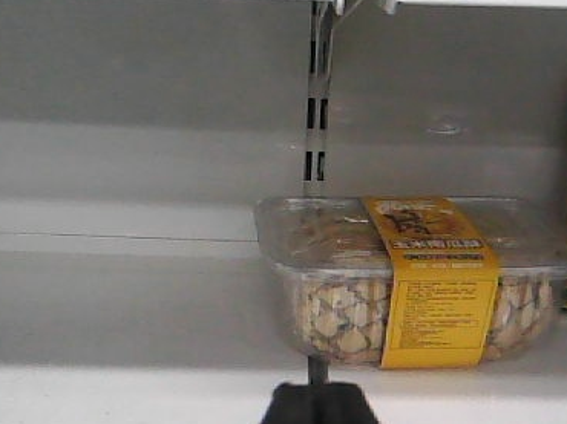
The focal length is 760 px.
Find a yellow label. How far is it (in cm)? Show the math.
Pixel: (445, 265)
Endpoints: (394, 284), (498, 273)
Apparent size = sqrt((498 - 394)^2 + (284 - 273)^2) = 105 px
Real size: about 6.9 cm
Distance = focal length * real size / apparent size = 760 * 6.9 / 105 = 49.9 cm
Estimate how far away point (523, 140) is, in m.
0.69
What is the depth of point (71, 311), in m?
0.62
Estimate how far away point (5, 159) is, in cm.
69.5
